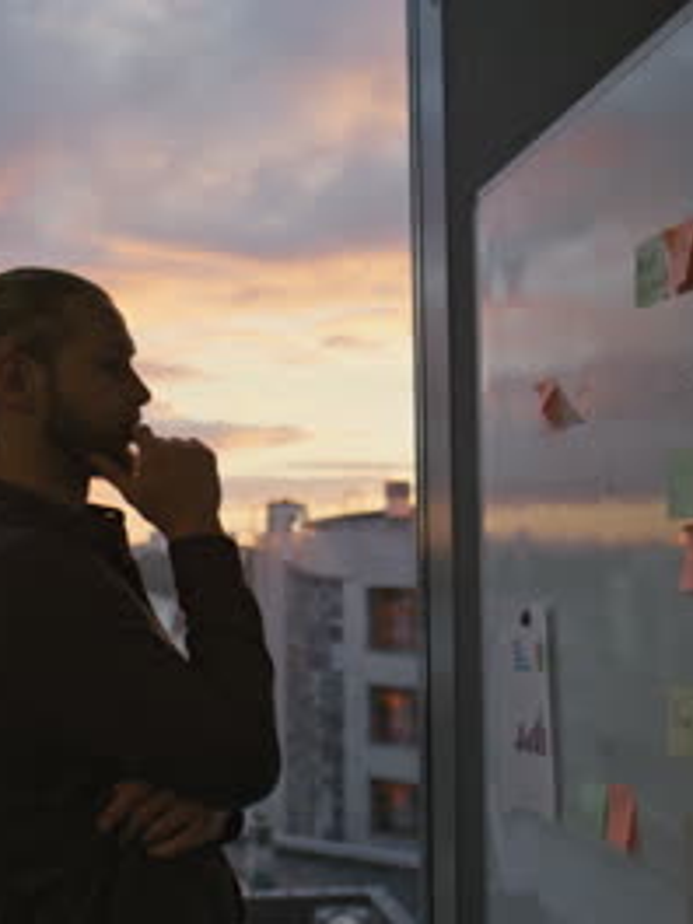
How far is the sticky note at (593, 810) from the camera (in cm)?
136.2
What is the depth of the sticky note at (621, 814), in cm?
129.6
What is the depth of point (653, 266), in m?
1.250
